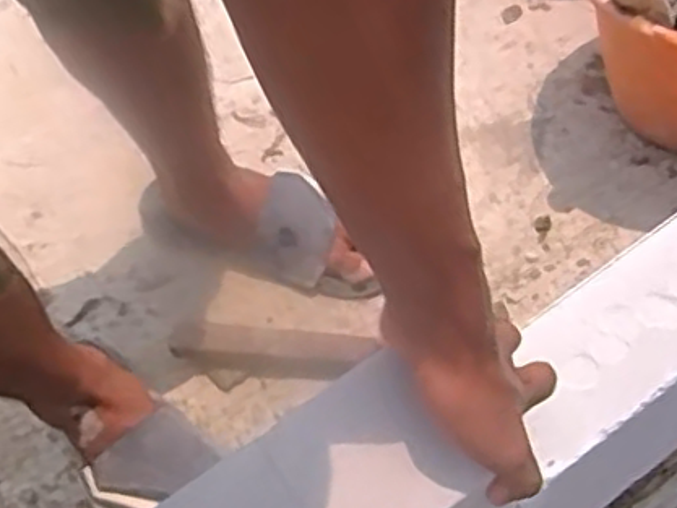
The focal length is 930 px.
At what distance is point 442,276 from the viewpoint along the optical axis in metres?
0.430

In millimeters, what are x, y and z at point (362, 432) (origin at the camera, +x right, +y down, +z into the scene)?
(15, 101, 522)

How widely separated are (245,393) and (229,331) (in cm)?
6.4

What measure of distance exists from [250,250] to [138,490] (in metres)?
0.276

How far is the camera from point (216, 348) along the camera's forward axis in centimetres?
93.3

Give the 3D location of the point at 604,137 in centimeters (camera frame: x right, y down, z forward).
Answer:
(31.0, -13.5, 104.4)

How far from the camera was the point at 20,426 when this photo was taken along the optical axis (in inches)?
38.67

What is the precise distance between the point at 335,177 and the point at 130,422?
1.643 ft

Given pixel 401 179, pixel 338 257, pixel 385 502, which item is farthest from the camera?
pixel 338 257

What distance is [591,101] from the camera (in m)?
1.074

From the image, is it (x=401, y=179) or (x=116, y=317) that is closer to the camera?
(x=401, y=179)

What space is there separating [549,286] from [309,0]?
2.185 ft

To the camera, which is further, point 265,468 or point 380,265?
point 265,468

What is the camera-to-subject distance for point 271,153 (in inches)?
44.50

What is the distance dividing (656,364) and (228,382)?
1.510 ft

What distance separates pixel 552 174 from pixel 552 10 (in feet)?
0.857

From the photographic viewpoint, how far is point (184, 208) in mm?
943

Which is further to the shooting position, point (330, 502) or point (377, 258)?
point (330, 502)

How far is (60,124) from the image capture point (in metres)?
1.218

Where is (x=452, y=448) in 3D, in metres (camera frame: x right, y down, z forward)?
(0.064, 0.108, 0.508)

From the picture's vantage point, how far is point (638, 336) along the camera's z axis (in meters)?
0.655

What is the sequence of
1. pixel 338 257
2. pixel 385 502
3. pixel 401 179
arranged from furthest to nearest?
pixel 338 257 > pixel 385 502 > pixel 401 179

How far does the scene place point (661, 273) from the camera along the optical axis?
686 millimetres
